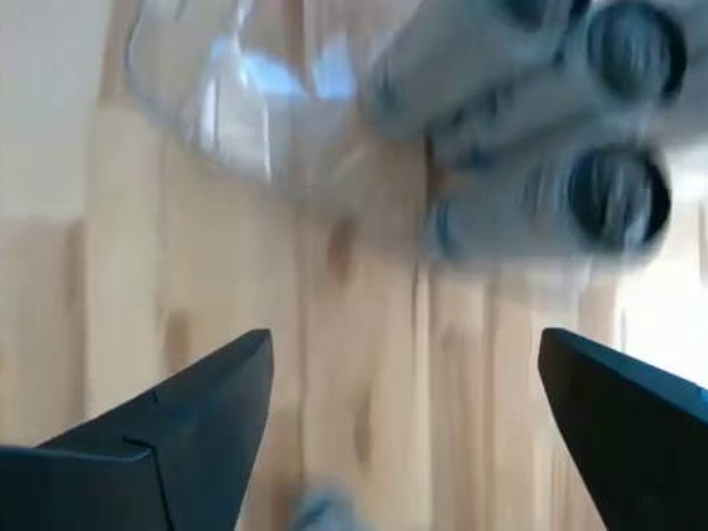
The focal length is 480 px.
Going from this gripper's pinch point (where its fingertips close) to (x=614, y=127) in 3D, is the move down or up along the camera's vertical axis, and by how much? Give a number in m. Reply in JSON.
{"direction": "up", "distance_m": 0.077}

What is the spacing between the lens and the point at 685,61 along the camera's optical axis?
0.208m

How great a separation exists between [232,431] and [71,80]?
0.942 feet

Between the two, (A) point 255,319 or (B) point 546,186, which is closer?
(B) point 546,186

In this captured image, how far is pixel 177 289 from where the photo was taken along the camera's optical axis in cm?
30.0

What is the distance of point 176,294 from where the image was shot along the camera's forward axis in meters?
0.299

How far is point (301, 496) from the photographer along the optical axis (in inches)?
12.45

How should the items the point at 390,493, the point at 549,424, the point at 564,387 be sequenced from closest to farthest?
the point at 564,387 → the point at 390,493 → the point at 549,424

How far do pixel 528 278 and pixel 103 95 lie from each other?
1.043ft

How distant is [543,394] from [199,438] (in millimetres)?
352

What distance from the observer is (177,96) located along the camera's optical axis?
303 mm

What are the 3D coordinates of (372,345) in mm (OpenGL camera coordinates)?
(13, -56, -333)

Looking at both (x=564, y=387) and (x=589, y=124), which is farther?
(x=589, y=124)

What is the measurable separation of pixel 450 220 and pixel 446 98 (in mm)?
83

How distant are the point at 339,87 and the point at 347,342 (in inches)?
6.93

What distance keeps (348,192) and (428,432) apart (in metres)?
0.180

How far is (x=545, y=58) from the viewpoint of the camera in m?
0.200

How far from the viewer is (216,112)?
309mm

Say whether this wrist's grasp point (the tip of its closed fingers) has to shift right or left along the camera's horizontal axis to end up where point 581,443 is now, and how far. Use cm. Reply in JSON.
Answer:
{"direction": "right", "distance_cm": 3.0}

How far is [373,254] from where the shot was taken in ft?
1.098

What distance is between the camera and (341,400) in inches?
12.82

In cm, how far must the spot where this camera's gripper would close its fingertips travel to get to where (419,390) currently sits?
24.5

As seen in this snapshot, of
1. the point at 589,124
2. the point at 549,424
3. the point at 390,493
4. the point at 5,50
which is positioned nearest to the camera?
the point at 589,124

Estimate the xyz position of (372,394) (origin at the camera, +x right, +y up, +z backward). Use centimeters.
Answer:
(1.3, -9.0, -33.2)

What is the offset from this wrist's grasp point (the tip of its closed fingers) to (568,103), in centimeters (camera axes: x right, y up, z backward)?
(8.1, 9.0, -9.9)

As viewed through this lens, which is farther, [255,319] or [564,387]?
[255,319]

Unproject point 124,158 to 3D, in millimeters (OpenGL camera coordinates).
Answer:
(-139, 65, -293)
